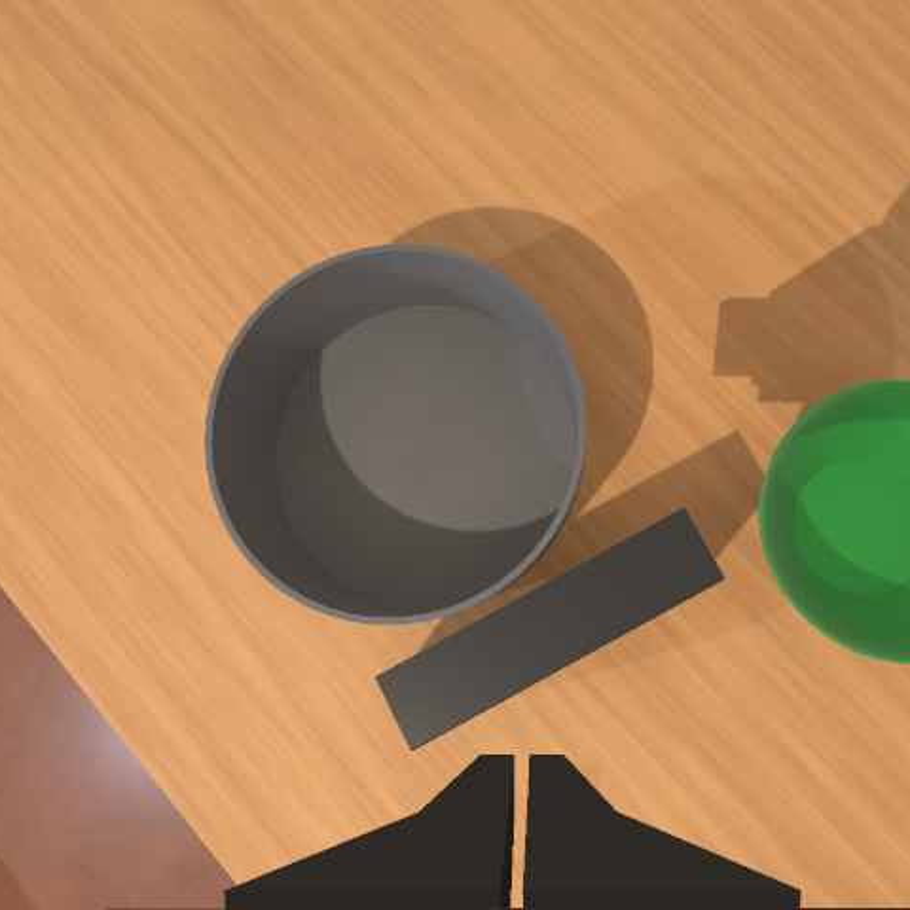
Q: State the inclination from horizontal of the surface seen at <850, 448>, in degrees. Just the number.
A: 53
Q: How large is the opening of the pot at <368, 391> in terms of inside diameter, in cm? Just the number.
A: 12
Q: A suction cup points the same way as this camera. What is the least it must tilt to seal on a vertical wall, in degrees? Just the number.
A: 77
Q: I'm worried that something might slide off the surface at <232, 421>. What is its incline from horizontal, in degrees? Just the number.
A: 89
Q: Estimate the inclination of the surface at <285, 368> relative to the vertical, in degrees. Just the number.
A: 3
